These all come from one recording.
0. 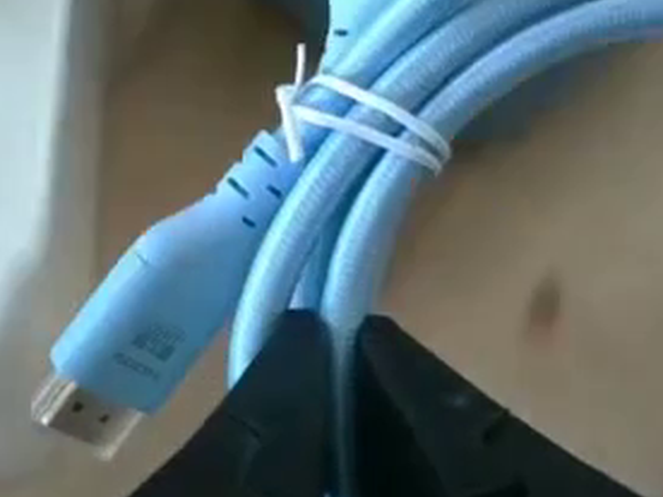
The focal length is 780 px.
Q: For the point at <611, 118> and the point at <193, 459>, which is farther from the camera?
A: The point at <611, 118>
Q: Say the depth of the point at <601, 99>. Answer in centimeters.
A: 24.7 centimetres
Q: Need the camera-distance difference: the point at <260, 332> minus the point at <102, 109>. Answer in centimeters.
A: -14.2 centimetres
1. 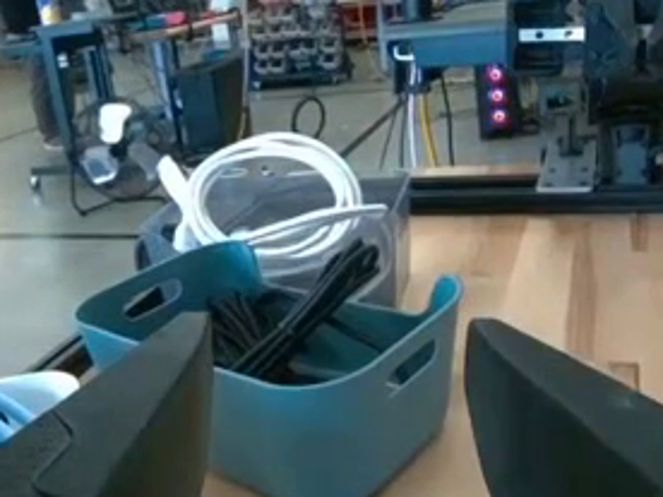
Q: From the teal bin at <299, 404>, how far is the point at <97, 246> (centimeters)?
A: 250.3 centimetres
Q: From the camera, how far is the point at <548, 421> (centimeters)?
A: 8.3 centimetres
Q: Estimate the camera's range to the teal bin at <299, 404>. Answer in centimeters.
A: 33.9 centimetres
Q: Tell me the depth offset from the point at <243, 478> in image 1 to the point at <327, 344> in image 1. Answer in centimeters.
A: 6.9 centimetres
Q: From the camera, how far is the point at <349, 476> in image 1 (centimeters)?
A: 34.7 centimetres
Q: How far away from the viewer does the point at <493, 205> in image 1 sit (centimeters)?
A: 60.7 centimetres
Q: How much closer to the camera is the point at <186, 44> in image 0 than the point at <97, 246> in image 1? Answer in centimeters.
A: 244.7 centimetres
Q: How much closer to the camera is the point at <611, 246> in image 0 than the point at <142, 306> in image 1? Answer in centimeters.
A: 22.2 centimetres
